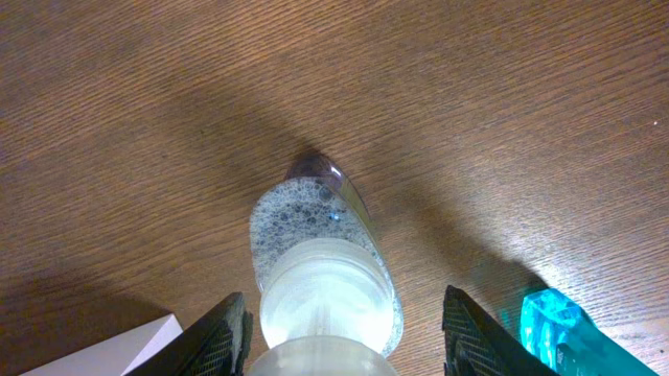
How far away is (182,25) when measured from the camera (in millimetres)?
205

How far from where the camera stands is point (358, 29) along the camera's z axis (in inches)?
8.07

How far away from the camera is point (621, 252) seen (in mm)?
228

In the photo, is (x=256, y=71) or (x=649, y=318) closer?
(x=256, y=71)

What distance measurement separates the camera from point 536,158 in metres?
0.22

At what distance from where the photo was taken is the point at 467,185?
0.724ft

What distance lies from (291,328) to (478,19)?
0.20 metres

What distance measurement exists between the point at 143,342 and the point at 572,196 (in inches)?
11.43

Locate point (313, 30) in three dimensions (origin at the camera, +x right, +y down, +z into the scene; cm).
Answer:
(-1.1, -9.5, 20.5)

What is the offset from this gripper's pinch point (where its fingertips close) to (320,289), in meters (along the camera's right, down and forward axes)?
(-0.003, -0.006, 0.002)

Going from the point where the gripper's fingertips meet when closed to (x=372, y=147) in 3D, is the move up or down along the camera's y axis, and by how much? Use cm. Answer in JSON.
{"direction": "up", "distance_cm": 6.0}

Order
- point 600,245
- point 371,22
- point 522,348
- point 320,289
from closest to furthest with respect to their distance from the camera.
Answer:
1. point 522,348
2. point 320,289
3. point 371,22
4. point 600,245

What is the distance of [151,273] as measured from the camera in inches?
9.19

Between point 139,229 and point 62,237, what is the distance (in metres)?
0.05

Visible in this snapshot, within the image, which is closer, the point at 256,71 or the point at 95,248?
the point at 256,71

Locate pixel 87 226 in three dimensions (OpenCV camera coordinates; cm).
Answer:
(-16.5, 2.7, 22.7)

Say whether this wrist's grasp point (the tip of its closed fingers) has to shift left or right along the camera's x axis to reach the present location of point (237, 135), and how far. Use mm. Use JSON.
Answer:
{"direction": "left", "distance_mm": 60}

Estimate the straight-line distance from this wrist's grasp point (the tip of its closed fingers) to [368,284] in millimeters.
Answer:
14

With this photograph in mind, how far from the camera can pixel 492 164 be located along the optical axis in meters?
0.22

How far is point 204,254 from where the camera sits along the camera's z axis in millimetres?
230

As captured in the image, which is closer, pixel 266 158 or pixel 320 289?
pixel 320 289

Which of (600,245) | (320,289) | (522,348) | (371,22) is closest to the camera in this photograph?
(522,348)

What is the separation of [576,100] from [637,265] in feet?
0.40

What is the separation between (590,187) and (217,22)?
0.26 m

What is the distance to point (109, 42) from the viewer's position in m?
0.21

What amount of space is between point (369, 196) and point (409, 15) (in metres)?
0.11

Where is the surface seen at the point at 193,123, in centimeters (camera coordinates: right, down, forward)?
(-8.8, -4.0, 21.5)
